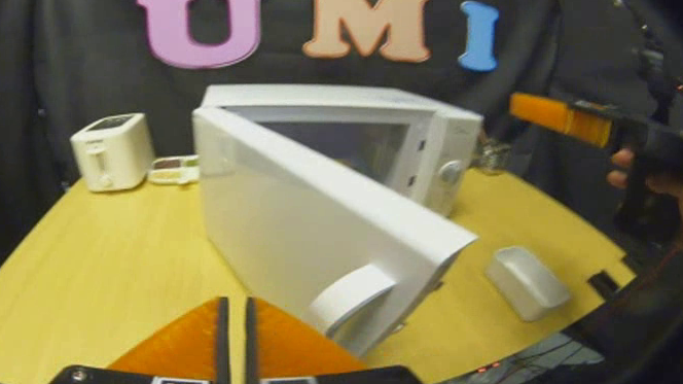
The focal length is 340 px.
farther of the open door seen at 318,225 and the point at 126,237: the point at 126,237
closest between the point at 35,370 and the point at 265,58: the point at 35,370
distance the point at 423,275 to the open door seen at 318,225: 8.1 cm
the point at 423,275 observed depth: 14.2 cm
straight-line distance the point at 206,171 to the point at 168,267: 16.4 cm
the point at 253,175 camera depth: 26.0 cm
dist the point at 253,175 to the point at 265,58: 57.1 cm
